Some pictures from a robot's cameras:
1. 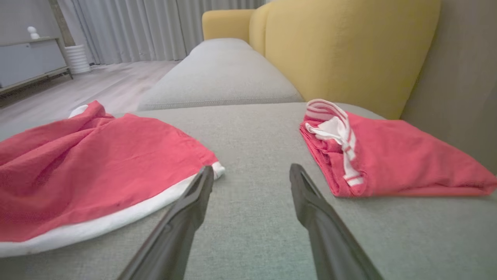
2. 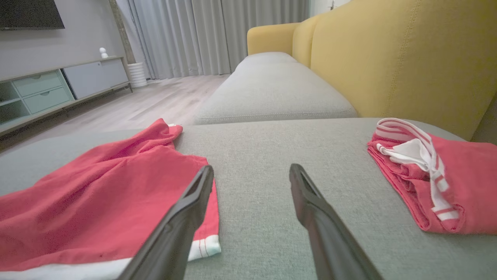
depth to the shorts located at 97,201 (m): 0.205
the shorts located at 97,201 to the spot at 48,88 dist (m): 2.349
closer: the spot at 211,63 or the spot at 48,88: spot at 48,88
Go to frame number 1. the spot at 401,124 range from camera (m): 0.286
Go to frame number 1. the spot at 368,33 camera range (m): 0.480
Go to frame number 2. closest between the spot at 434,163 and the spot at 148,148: spot at 434,163
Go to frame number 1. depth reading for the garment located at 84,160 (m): 0.209
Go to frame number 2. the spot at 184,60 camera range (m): 3.512
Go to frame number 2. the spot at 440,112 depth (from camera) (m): 0.499
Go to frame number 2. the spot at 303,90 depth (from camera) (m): 0.695
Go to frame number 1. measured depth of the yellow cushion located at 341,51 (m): 0.512
